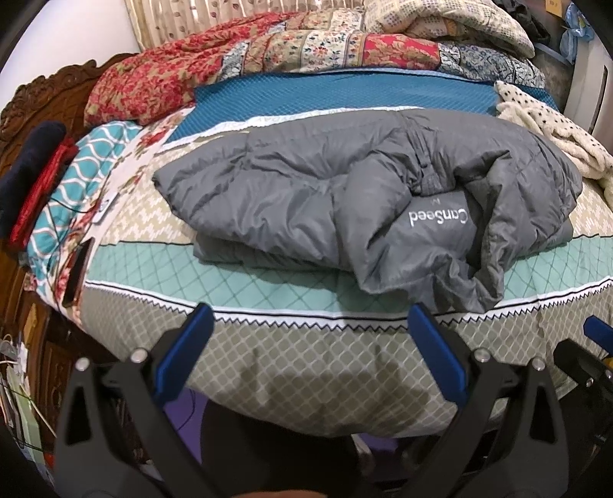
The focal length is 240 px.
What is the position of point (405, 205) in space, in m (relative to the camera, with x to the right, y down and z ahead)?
(0.074, -0.029, 0.170)

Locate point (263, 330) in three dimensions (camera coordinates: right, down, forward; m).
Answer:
(-0.044, 0.084, 0.214)

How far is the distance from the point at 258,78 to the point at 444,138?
27.19 inches

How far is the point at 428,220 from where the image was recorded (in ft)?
0.534

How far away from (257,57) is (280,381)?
837 millimetres

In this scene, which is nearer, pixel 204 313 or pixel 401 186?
pixel 204 313

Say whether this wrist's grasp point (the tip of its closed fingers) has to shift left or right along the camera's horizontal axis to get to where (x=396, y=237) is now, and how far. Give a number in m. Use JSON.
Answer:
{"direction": "right", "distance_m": 0.064}

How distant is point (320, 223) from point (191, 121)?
63.5 centimetres

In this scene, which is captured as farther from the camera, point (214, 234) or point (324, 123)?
point (324, 123)

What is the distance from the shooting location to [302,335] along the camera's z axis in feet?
0.670

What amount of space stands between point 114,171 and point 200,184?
65.1cm

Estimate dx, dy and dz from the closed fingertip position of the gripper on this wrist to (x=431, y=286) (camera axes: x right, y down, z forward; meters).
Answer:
(0.076, -0.008, 0.001)

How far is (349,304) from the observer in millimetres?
216

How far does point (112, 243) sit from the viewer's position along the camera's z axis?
331mm

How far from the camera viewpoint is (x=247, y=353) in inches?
7.93

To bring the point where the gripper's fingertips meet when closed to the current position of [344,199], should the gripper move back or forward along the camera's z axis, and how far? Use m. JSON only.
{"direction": "forward", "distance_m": 0.031}

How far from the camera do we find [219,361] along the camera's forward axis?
19.9 centimetres

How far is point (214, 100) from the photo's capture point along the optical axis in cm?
63.2

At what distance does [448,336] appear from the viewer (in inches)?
3.08

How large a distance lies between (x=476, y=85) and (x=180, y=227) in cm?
86.3

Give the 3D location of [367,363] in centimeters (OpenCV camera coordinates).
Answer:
(5.0, 10.4, 18.1)

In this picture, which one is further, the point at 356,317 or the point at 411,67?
the point at 411,67

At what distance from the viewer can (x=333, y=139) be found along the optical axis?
22.1 cm

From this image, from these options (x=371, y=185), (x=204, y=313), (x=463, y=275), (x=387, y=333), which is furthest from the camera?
(x=387, y=333)

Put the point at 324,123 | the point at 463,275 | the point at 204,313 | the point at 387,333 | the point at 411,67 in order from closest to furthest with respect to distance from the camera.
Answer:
the point at 204,313, the point at 463,275, the point at 387,333, the point at 324,123, the point at 411,67

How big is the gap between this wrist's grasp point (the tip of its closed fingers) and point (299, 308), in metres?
0.095

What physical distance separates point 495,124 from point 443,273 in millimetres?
219
